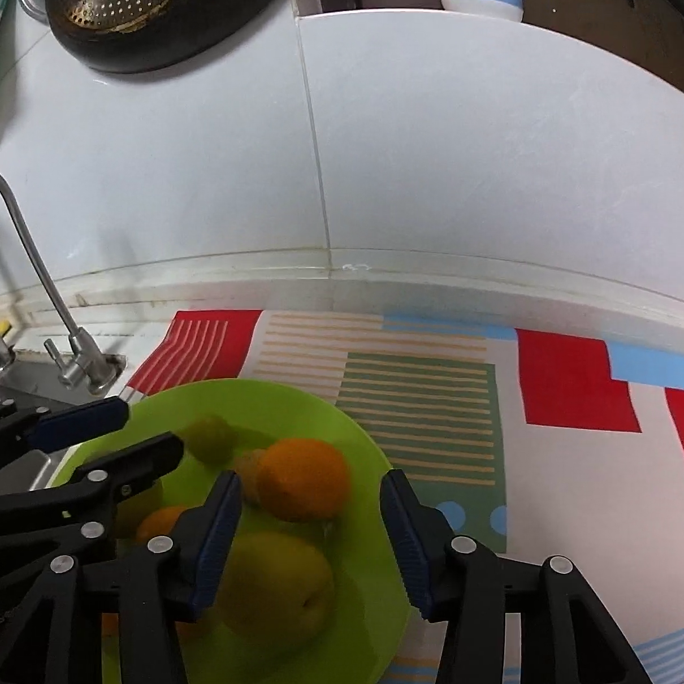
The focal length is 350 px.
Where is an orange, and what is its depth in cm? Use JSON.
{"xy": [304, 475], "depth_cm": 14.3}
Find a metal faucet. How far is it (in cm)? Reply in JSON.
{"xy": [87, 363], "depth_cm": 27.9}
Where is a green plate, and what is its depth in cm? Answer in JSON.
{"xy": [254, 677], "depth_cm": 10.8}
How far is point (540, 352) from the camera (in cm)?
21.7
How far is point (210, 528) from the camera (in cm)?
8.5
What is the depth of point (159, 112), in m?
0.19
